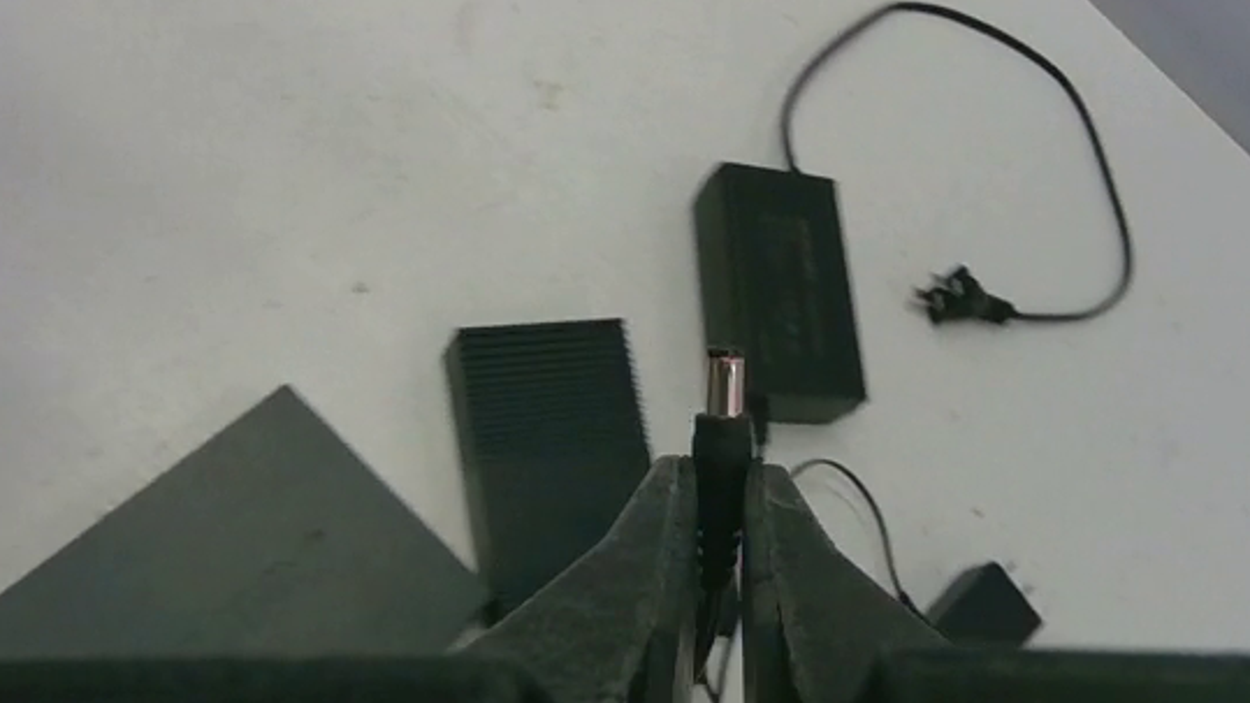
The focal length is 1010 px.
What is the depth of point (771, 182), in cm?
43.3
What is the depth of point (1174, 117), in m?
0.641
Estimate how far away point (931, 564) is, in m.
0.438
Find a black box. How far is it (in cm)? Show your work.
Location: (768, 212)
Edge pixels: (756, 168), (794, 420)
Size in pixels = √((794 - 756)² + (420 - 168)²) = 255 px
Physical size ≈ 10.9 cm
Depth = focal length × physical size / size in pixels = 1010 × 10.9 / 255 = 43.2 cm
